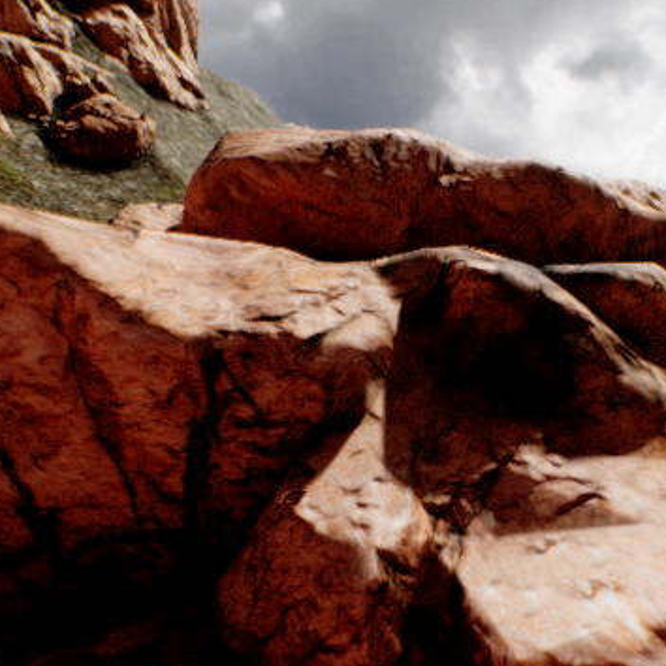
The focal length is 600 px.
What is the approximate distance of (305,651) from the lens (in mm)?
12888

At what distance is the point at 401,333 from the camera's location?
19.6 metres

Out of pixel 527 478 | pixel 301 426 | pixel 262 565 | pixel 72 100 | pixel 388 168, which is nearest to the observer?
pixel 262 565

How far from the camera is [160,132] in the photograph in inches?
2775

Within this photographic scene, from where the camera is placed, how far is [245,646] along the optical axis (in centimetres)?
1387

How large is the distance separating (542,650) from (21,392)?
49.7 feet

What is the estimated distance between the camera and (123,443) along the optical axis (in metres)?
17.7

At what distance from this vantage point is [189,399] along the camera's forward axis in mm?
17434

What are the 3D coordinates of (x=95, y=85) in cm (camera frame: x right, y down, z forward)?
(-2221, -2332, 6804)

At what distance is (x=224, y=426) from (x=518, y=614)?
9.43 m

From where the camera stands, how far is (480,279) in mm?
18978

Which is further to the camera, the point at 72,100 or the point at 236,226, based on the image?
the point at 72,100

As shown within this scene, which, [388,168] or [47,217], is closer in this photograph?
[47,217]

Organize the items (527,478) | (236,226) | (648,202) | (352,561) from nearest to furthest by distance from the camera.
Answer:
1. (352,561)
2. (527,478)
3. (236,226)
4. (648,202)

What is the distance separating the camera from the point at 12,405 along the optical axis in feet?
59.5

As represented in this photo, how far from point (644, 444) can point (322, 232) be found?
50.8 ft

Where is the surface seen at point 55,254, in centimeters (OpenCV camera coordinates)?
(-726, -192, 1835)

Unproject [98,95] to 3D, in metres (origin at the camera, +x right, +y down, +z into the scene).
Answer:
(-21.72, -22.28, 67.40)

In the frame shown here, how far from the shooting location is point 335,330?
59.3 feet

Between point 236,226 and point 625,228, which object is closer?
point 625,228

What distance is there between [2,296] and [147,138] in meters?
49.2

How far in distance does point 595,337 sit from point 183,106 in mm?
72651

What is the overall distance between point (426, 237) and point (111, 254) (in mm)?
11969
